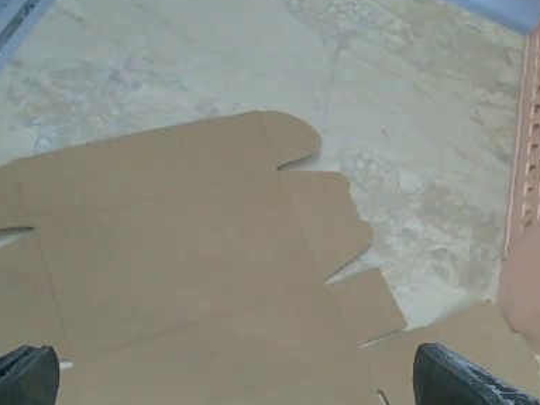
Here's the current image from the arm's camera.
Query: What depth does the camera see the surface at x=109, y=146 at?
1: 425 mm
2: 210 mm
Result: 1
Query: What's the 3D distance the surface at x=109, y=146 to the surface at x=344, y=232?
1: 176 mm
2: 125 mm
Result: 1
Query: What's the z-distance of the surface at x=336, y=260 from the camera?
1: 242 mm
2: 422 mm
Result: 2
Query: Camera distance of the surface at x=344, y=232?
1: 435 mm
2: 200 mm
Result: 1
Query: What's the distance to the surface at x=418, y=134 from the camera position?
1: 502 mm
2: 236 mm
3: 1069 mm
4: 2276 mm
Result: 1
Query: Could you estimate how far the surface at x=140, y=74 is from the camera?
1: 468 mm
2: 792 mm
Result: 1
Query: Can you tell how far the surface at x=199, y=106 is from the camera?
1: 465 mm
2: 664 mm
Result: 1
